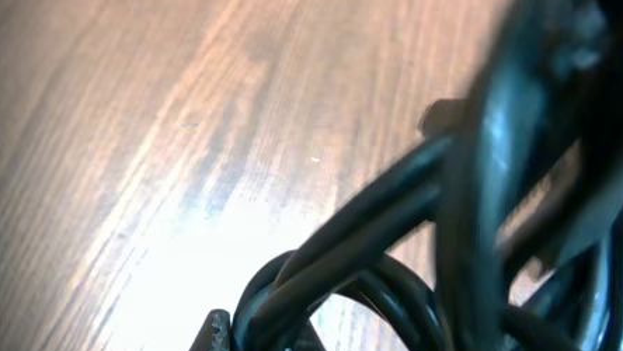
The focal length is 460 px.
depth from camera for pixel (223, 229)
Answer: 34.4 centimeters
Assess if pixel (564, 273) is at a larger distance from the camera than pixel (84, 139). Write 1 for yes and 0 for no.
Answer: 0
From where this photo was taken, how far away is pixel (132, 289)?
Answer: 32.4 centimeters
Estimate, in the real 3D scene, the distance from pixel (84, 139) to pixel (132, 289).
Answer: 14.1 centimeters
